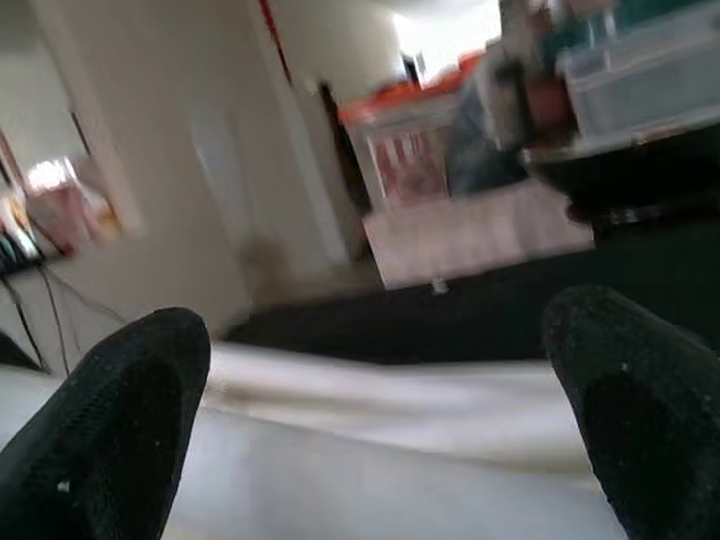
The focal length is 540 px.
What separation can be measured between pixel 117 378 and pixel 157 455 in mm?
14

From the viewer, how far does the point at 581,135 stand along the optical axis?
892 mm

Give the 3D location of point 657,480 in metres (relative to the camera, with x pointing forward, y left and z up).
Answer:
(0.072, -0.039, -0.028)

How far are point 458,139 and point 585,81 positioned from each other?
1.062 feet

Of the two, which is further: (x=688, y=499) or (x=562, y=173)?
(x=562, y=173)

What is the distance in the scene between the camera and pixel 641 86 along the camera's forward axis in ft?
2.826

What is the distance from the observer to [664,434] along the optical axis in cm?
7.0

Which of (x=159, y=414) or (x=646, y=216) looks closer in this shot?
(x=159, y=414)

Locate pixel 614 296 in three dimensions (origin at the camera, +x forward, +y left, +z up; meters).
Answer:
(0.089, -0.042, -0.004)

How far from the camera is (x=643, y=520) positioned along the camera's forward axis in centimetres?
7.4

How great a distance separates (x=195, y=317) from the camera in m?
0.096

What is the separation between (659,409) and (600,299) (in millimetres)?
23

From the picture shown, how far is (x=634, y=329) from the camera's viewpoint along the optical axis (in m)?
0.079

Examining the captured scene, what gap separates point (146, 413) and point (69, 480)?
14 millimetres

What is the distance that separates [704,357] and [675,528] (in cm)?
2.2

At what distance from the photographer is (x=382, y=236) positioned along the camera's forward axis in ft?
4.179

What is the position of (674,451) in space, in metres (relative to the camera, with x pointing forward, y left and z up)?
(0.069, -0.039, -0.023)

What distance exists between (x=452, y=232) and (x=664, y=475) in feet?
3.772

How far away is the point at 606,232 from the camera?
88.8cm

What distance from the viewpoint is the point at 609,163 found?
889 mm
